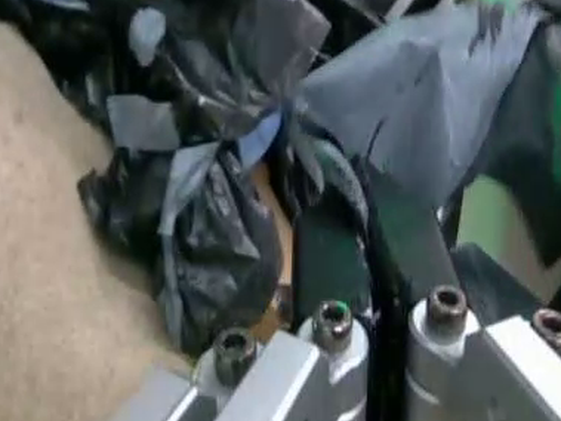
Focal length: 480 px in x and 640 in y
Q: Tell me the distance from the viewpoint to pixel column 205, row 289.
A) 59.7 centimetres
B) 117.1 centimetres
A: A) 59.7 centimetres
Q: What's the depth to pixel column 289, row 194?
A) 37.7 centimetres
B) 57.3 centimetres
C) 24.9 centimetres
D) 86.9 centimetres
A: D) 86.9 centimetres
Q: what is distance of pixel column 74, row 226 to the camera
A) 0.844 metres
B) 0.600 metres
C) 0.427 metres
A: B) 0.600 metres
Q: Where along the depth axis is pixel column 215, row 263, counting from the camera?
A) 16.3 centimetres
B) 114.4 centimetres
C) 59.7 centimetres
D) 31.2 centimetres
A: C) 59.7 centimetres
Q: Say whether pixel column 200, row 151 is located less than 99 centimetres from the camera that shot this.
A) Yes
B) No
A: A) Yes
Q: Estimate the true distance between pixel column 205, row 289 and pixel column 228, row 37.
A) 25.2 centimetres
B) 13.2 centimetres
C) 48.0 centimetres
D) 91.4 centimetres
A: A) 25.2 centimetres
